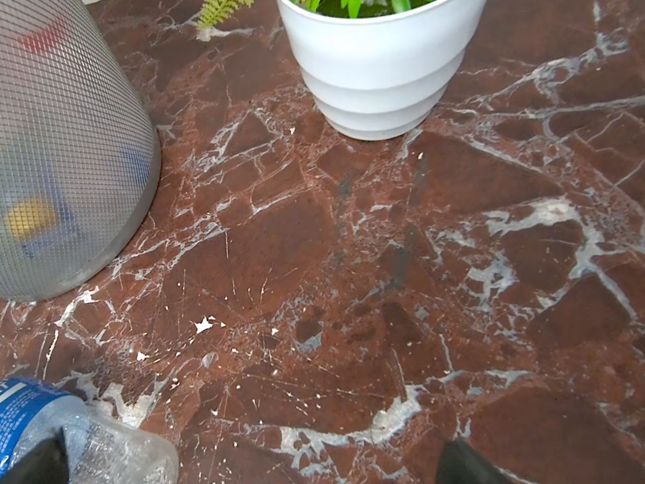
**What depth does the camera see pixel (30,71) at?**
189 mm

**Pixel (115,469) closer than pixel (554,283)?**
yes

**Depth of pixel (409,260) from the viewer?**
273 mm

**What is the distance between pixel (554,283) and pixel (30,71), measured point to point?**
322 mm

**Report the depth value at pixel (550,313).**
254 mm

**So how far away from us is pixel (242,93) in this picture?**
352 mm

**Less than 100 mm between the lens and pixel (312,104)?**
no

**Pixel (312,104) from pixel (409,260), distance?**
152 mm

